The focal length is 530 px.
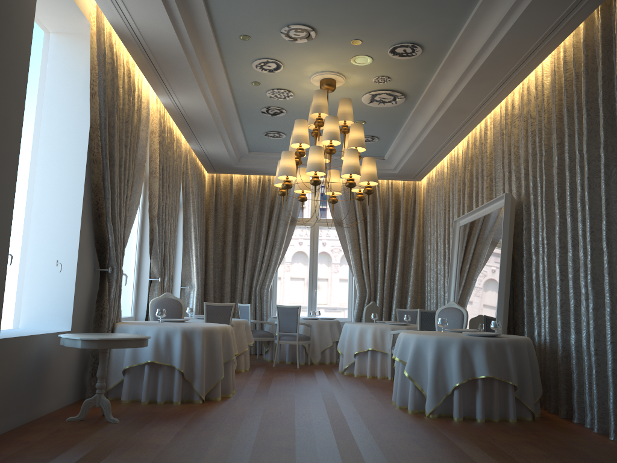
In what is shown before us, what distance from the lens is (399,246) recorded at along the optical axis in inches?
480

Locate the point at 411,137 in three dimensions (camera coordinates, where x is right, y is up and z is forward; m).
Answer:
(1.89, 1.71, 9.77)

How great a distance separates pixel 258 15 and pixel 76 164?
2.61 metres

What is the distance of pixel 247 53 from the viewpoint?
6930mm

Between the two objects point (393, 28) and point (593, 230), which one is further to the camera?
point (393, 28)

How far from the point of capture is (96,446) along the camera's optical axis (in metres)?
4.03

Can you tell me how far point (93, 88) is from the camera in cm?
579

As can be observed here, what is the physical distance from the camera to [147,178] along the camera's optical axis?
8.70 m

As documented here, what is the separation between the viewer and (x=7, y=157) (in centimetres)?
425

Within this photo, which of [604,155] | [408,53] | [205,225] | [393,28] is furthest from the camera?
[205,225]

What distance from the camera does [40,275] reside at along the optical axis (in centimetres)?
565

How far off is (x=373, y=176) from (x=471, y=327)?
2.69 metres

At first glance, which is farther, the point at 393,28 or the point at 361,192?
the point at 361,192

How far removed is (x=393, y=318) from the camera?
39.0 ft

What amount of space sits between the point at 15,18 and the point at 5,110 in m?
0.77

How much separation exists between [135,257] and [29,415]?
3.87m

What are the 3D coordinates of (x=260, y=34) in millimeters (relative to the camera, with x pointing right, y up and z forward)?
(-577, 2371, 6440)

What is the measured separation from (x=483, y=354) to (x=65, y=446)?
3.92 metres

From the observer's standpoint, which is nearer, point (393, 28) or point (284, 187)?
point (393, 28)

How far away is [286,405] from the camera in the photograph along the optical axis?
5935 millimetres

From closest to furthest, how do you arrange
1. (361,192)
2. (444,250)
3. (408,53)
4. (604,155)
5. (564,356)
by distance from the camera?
(604,155) < (564,356) < (408,53) < (361,192) < (444,250)

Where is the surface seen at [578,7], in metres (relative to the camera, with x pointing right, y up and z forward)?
(2.62, 2.18, 5.20)

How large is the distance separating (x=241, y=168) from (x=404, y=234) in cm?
396
